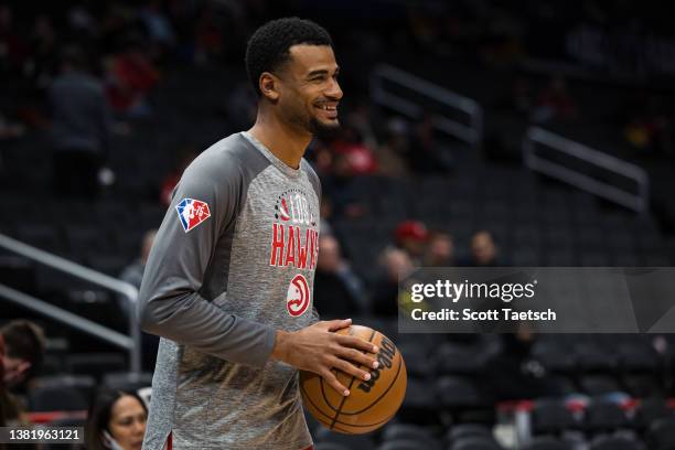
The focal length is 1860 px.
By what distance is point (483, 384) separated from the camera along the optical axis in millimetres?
12837

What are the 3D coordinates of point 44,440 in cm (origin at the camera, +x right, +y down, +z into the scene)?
(-96, 71, 609)

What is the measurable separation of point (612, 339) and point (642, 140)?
10387 millimetres

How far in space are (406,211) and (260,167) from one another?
14821mm

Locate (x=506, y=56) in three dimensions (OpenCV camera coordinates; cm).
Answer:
(256, -254, 2805)

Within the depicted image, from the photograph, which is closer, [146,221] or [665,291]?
[665,291]

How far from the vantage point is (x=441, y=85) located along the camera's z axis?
26.1 metres

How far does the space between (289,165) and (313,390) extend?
0.54m

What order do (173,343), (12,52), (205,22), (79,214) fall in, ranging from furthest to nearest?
(205,22) → (12,52) → (79,214) → (173,343)

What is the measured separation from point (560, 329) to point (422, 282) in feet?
1.43

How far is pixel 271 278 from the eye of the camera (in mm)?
4146

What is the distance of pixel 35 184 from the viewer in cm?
1607

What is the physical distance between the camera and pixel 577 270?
523 cm

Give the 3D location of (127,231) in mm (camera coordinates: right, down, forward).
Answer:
(-1697, 49, 15008)

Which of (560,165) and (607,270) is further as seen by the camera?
(560,165)

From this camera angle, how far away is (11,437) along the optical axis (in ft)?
19.8

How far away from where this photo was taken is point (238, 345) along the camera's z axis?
3.92m

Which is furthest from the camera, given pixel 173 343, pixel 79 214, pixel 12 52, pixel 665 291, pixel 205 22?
pixel 205 22

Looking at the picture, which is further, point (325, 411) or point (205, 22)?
point (205, 22)

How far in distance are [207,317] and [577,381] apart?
1072 centimetres

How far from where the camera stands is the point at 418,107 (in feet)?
82.1

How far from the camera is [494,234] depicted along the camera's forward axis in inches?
735

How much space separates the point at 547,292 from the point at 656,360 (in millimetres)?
10228
